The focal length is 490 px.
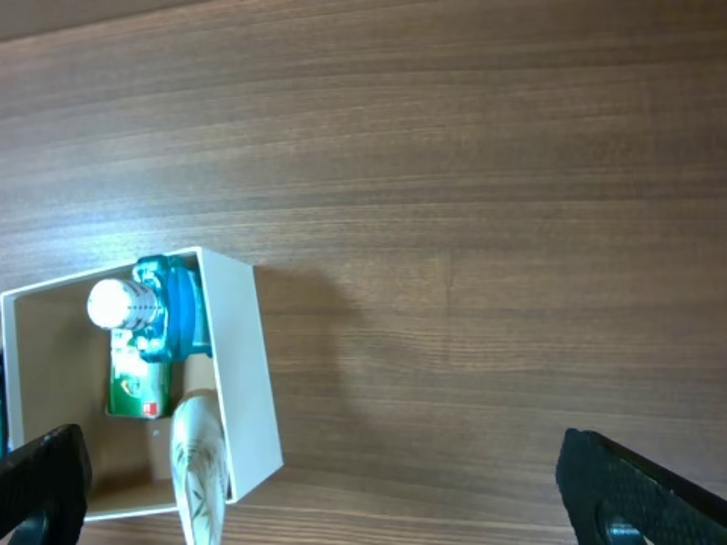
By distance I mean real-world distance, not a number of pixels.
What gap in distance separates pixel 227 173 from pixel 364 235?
0.153 metres

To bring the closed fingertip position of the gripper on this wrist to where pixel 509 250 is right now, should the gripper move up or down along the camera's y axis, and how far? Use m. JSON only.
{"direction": "up", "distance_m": 0.053}

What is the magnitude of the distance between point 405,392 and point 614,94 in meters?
0.311

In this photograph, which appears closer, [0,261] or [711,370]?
[711,370]

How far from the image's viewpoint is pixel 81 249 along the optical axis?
0.497 m

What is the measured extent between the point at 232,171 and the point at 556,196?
300 millimetres

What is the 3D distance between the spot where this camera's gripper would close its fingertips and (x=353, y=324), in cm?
34.4

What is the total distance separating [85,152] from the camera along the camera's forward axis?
1.679 feet

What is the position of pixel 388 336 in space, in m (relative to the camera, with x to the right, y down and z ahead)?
(0.021, 0.056, 0.433)

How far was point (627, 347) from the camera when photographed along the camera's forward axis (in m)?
0.401

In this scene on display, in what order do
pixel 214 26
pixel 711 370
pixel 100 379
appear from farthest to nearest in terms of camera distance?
pixel 214 26
pixel 100 379
pixel 711 370

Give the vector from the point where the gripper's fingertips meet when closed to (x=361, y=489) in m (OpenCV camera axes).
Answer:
(0.003, 0.151, 0.325)

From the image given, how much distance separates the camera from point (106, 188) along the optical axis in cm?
50.1

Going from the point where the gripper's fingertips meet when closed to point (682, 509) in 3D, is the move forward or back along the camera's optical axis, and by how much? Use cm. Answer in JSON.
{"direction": "back", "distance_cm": 2.8}

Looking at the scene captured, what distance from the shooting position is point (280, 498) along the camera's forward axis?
0.430 m

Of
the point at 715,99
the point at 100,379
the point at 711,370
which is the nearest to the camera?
the point at 711,370

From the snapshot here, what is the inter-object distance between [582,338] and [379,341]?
0.166 meters

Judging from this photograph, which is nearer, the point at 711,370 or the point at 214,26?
the point at 711,370

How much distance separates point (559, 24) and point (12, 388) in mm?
559

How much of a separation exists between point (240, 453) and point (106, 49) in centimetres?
45.9

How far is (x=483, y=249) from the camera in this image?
0.429 metres

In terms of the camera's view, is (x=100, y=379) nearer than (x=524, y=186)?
No

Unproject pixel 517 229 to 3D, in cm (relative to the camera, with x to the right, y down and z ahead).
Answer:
(13.1, -3.7, 42.7)

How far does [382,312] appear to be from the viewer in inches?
17.17

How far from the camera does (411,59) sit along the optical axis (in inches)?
18.23

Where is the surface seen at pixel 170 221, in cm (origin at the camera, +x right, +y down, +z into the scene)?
(-19.4, -5.1, 48.3)

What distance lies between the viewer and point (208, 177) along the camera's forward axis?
48.3 cm
